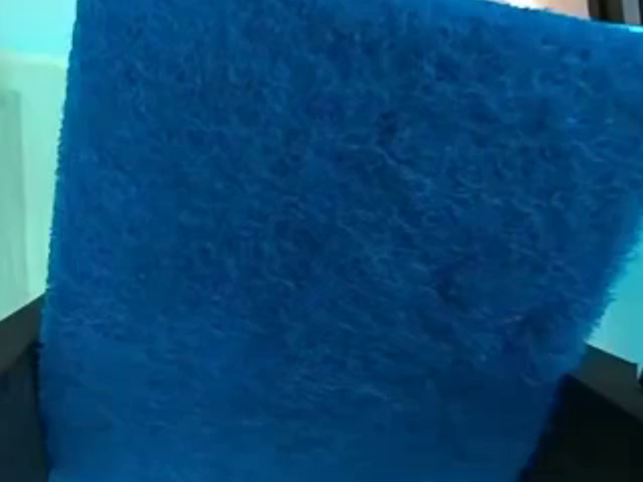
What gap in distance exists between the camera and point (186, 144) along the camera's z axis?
0.221 ft

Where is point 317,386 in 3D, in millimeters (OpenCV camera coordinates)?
(-1, 17, 80)

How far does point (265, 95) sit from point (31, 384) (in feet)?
0.154

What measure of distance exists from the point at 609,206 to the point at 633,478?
0.088 feet

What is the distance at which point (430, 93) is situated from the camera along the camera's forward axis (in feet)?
0.219

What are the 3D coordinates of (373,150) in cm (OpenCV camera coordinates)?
(0.5, -0.9, 6.9)

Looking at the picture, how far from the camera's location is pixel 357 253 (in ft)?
0.240

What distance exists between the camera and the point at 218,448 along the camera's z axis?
0.083m

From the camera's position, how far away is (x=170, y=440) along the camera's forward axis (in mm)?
82

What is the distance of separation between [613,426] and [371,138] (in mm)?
38

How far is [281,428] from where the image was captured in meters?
0.082

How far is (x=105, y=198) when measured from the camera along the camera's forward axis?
0.069 m

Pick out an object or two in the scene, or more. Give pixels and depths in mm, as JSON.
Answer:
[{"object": "blue sponge", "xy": [361, 238], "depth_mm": 72}]

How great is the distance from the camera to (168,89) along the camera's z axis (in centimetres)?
6.5
